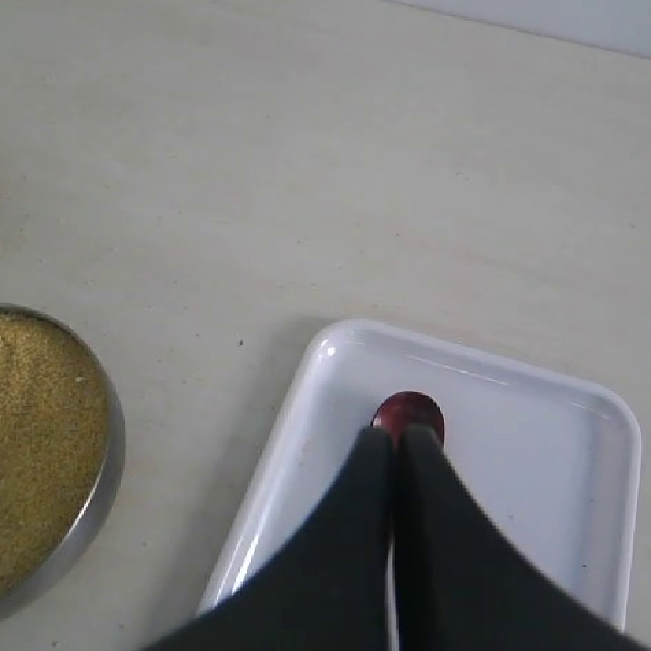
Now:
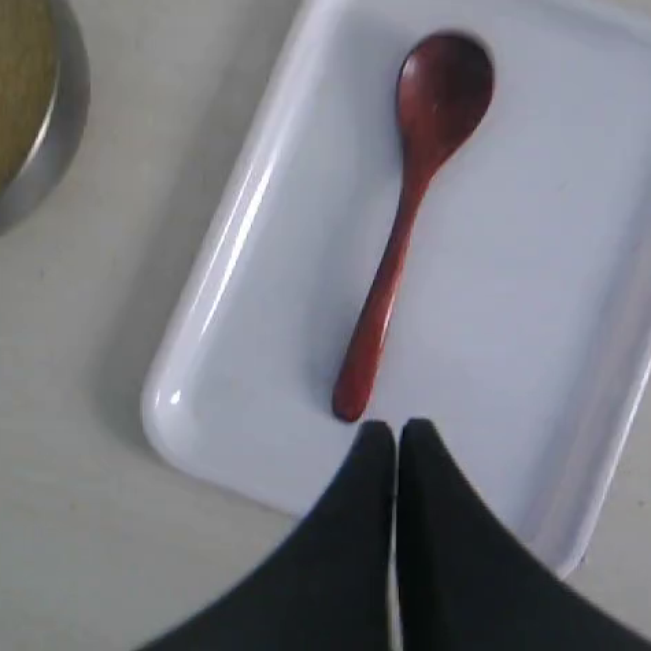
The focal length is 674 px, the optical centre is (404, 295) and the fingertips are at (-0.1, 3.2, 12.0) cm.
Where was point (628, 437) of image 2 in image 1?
out of view
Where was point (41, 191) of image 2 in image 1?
[73, 559]
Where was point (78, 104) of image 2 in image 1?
[116, 475]
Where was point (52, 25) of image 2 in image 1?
[104, 417]
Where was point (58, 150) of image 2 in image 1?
[94, 516]
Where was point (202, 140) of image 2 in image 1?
[209, 497]
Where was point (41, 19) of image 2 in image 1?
[97, 411]
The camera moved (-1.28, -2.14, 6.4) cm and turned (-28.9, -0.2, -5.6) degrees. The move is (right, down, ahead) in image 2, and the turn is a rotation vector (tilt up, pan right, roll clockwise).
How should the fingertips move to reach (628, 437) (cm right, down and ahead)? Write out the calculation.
Match in image 1: out of view, so can't triangulate
Depth ~ 30.3 cm
Right of the camera = (x - centre x) * depth / focal length = (628 - 404) * 30.3 / 674 = 10.1 cm
Down from the camera = (y - centre y) * depth / focal length = (437 - 295) * 30.3 / 674 = 6.4 cm
Offset = (right, down, depth) - fingertips = (10.1, 6.4, 30.3) - (-0.1, 3.2, 12.0) = (10.2, 3.2, 18.3) cm
Would closing now pinch that exact spot? no
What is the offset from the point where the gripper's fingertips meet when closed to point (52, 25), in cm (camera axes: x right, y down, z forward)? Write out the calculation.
Match in image 1: (104, 417)
Lens distortion: small
Corrected for the turn = (104, 417) rotated by (28.9, 0.2, 5.6) degrees = (98, 36)
Parallax in x = 98 - 52 = 46 px
Pixels from centre = 98 - 404 = -306 px
Depth = (focal length * move right - pixels from centre * move ahead) / parallax = (674 * (-1.28) - (-306) * 6.4) / 46 = (-862.72 - (-1958.4)) / 46 = 1095.68 / 46 = 23.8 cm
Right of the camera ~ -12.2 cm
Down from the camera ~ -9.5 cm
Offset = (right, down, depth) - fingertips = (-12.2, -9.5, 23.8) - (-0.1, 3.2, 12.0) = (-12.1, -12.7, 11.8) cm
Would closing now pinch that exact spot? no
